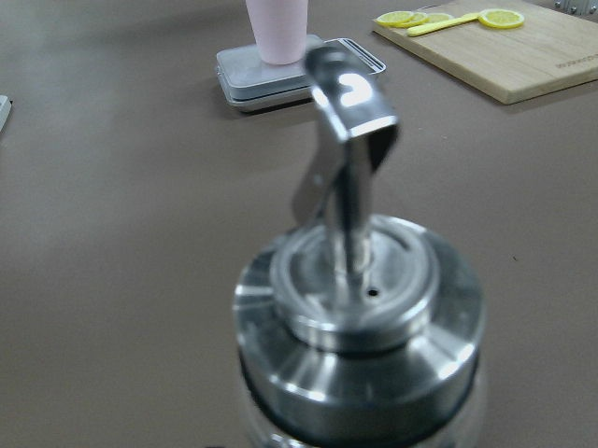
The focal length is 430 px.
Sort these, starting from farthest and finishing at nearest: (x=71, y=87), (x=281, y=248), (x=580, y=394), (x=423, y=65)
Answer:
(x=71, y=87)
(x=423, y=65)
(x=580, y=394)
(x=281, y=248)

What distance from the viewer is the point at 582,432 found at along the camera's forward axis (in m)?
0.216

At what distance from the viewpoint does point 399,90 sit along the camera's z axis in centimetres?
53.5

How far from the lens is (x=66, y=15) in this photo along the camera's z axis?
3.400 ft

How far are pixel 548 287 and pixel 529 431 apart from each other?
0.104 meters

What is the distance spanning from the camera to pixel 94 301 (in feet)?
1.042

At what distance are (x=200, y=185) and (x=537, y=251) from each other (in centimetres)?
29.5

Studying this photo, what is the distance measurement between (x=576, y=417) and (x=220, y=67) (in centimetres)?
51.8

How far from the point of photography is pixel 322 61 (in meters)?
0.145

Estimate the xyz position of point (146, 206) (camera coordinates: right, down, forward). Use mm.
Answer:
(-143, -15, 402)

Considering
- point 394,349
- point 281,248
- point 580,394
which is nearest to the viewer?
point 394,349

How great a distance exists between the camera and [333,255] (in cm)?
16.2

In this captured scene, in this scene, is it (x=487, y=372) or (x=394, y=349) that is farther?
(x=487, y=372)

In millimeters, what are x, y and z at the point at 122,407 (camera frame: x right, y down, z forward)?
(-104, 108, 252)

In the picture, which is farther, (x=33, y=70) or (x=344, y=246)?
(x=33, y=70)

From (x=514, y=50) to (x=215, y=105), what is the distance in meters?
0.387

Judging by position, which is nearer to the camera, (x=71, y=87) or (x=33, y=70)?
(x=71, y=87)

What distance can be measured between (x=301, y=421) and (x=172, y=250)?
0.224 meters

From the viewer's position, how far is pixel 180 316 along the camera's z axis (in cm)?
29.9

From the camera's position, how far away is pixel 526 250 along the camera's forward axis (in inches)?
12.28

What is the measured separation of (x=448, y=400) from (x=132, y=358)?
0.661 ft

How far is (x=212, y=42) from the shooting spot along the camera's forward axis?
0.757 metres

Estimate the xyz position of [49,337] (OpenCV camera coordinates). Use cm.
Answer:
(-17.3, 7.9, 29.7)
